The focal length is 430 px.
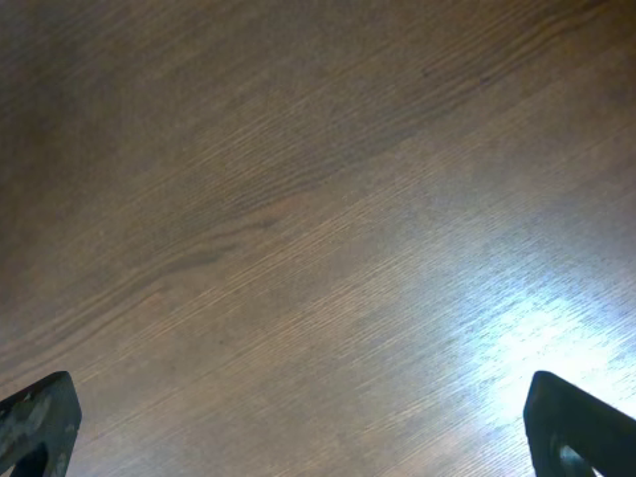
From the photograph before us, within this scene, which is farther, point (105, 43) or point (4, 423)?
point (105, 43)

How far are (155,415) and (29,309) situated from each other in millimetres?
128

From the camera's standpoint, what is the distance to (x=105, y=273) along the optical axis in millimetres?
323

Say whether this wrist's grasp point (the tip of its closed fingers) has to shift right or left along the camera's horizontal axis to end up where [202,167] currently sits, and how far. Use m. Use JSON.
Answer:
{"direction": "left", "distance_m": 0.084}

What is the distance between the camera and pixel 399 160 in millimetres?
325

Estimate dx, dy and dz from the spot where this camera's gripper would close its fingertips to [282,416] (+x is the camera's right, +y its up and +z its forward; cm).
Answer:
(-2.5, -10.7, 24.7)

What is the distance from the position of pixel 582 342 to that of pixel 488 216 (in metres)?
0.129

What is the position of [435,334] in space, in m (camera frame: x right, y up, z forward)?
(0.092, -0.076, 0.340)

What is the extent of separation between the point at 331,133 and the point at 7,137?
241 mm

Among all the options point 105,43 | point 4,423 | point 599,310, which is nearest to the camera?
point 4,423

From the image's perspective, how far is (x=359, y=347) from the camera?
0.339 m

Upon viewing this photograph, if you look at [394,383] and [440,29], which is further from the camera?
[394,383]

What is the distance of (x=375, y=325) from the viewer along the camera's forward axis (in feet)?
1.107

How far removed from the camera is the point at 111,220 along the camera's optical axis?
32.0 centimetres

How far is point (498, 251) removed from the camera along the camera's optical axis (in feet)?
1.102

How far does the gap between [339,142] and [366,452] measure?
247mm

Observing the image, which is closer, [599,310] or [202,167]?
[202,167]

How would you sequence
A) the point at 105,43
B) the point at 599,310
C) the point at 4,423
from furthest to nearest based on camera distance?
the point at 599,310 → the point at 105,43 → the point at 4,423

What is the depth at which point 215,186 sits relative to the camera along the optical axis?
321mm

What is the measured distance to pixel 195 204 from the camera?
1.055 feet

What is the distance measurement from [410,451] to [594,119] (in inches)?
11.65

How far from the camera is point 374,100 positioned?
1.049 ft

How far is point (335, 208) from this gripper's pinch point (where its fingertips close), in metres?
0.239

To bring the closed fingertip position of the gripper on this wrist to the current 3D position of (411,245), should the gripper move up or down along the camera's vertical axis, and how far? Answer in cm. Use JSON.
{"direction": "up", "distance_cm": 2.9}

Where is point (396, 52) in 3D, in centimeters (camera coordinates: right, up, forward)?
(5.8, 13.7, 31.7)

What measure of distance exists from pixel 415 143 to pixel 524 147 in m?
0.083

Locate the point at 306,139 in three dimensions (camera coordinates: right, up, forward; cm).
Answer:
(-0.8, 7.4, 32.0)
